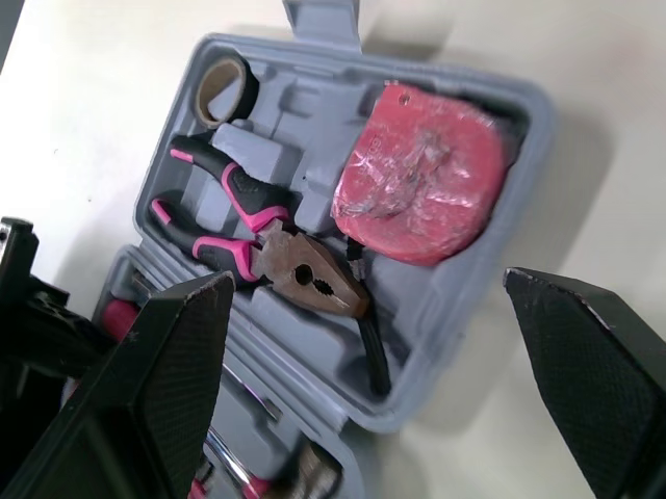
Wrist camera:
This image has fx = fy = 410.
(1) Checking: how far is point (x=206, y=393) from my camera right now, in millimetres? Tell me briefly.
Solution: Point (x=206, y=393) is at a depth of 81 mm.
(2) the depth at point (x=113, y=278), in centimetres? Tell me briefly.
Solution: Measured from the camera, point (x=113, y=278) is 24.6 cm away.
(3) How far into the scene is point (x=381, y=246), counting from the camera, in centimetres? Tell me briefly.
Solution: Point (x=381, y=246) has a depth from the camera of 14.2 cm.
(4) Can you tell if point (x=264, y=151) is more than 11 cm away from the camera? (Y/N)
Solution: Y
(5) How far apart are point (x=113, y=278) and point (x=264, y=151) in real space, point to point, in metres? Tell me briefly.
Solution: The estimated distance from point (x=264, y=151) to point (x=113, y=278) is 0.131 m.
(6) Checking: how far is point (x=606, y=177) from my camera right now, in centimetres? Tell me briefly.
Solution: From the lens, point (x=606, y=177) is about 12.9 cm away.
